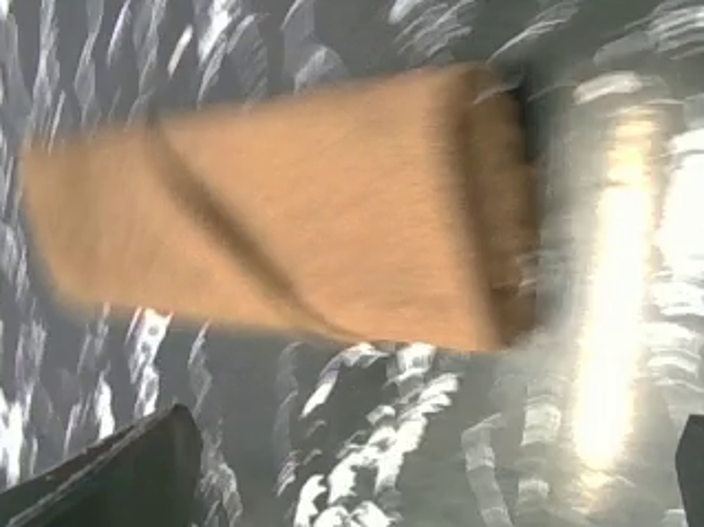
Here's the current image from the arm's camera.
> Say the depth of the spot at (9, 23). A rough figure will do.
45 cm
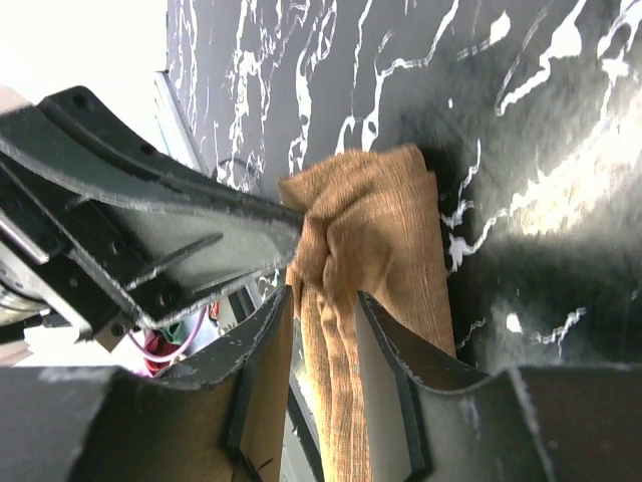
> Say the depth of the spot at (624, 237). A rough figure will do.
10 cm
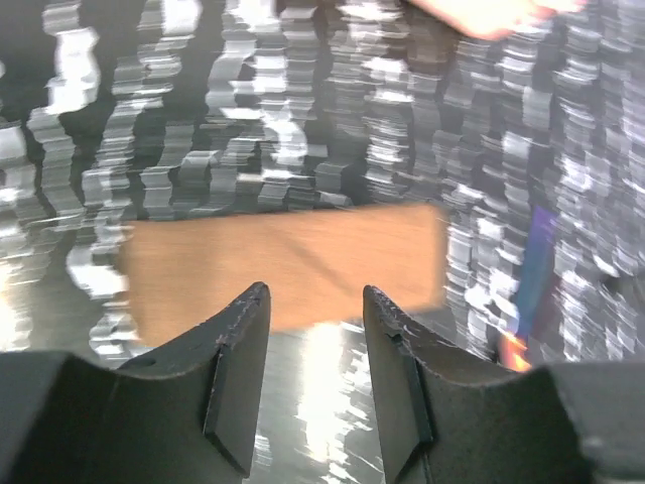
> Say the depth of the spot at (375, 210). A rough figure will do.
31 cm
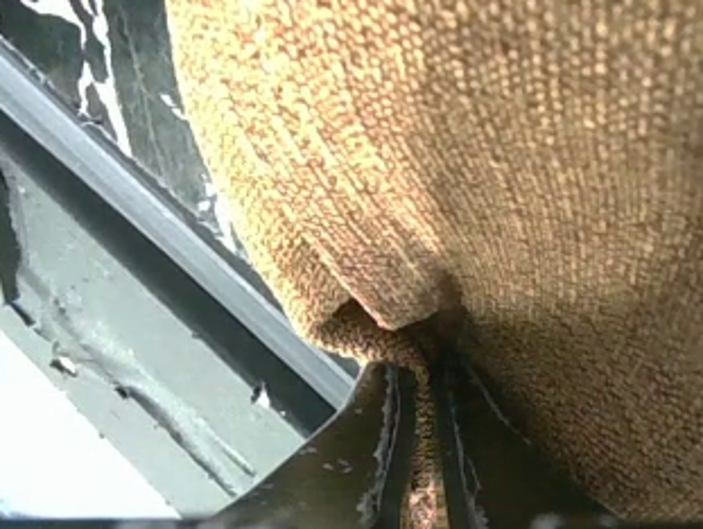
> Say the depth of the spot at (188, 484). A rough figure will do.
29 cm
